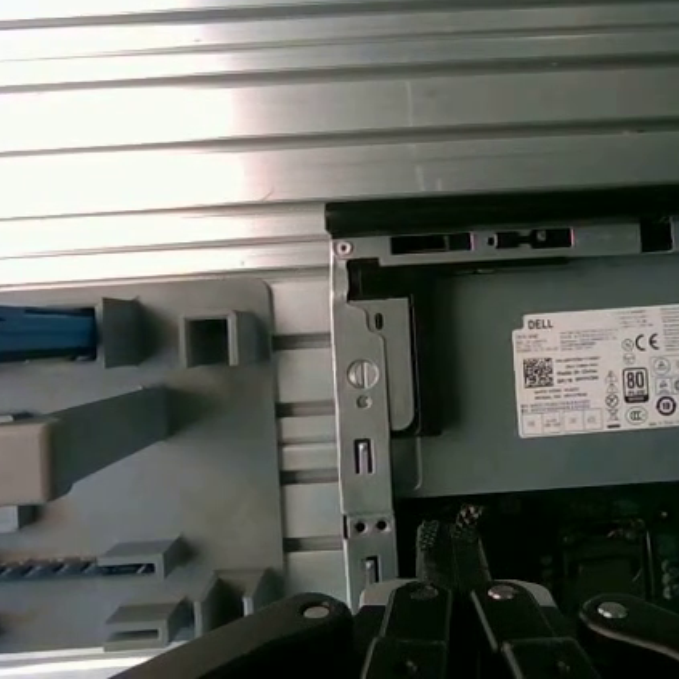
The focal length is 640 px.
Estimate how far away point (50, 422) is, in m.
0.234
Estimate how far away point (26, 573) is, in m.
0.350
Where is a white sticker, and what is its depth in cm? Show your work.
Position in the image: (633, 366)
Opposite edges: (620, 308), (628, 428)
Size in pixels = sqrt((628 - 620)^2 + (428 - 308)^2) = 120 px
Physical size ≈ 4.2 cm
Depth = focal length * physical size / size in pixels = 640 * 4.2 / 120 = 22.4 cm
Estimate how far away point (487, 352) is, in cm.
22.0
